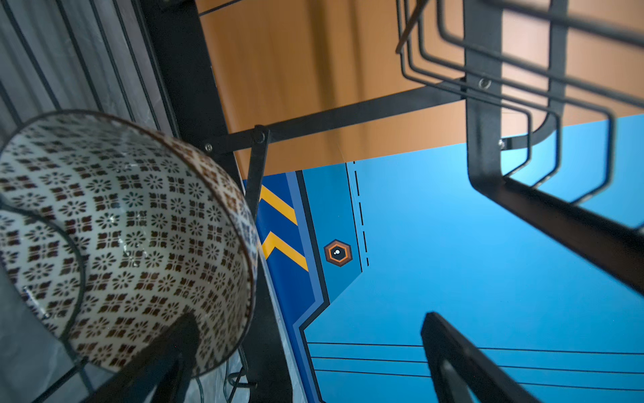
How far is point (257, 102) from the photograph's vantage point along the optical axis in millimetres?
306

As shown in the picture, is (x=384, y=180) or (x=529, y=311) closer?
(x=384, y=180)

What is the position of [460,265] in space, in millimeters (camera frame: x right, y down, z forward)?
(213, 96, 329)

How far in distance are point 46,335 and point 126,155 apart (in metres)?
0.097

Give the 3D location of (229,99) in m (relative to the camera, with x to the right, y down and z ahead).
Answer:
(-0.117, -0.122, 0.311)

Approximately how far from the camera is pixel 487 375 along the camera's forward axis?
0.064 m

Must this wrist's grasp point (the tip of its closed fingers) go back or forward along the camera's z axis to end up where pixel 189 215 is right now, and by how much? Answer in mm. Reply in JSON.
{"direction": "forward", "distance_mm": 46}

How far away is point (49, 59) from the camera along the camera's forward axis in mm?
129

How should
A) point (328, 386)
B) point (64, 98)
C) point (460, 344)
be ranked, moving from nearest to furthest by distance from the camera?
point (460, 344) → point (64, 98) → point (328, 386)

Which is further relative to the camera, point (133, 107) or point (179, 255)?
point (133, 107)

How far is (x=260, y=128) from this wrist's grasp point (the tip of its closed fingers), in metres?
0.121

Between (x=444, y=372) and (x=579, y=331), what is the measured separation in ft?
1.420

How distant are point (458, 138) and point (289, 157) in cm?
21.7

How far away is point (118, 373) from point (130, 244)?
0.097 m

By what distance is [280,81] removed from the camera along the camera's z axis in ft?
0.958

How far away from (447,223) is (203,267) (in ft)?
1.006

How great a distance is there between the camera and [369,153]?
0.301 metres

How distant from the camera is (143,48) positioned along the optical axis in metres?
0.181

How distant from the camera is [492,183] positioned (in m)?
0.132

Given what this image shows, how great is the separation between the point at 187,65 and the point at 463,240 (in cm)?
36.9

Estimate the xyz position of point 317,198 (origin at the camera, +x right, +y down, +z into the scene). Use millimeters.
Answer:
(5, 6, 339)

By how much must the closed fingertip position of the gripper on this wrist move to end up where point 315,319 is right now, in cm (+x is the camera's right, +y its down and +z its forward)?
(0.3, 16.7, 32.6)

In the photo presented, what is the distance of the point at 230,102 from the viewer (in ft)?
1.022

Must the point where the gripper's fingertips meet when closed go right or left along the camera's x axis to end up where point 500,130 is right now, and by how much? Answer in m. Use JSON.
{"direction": "right", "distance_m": 0.110}

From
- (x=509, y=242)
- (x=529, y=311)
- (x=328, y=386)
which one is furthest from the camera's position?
(x=328, y=386)

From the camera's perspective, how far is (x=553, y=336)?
0.337 metres

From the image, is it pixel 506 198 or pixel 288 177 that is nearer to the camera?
pixel 506 198
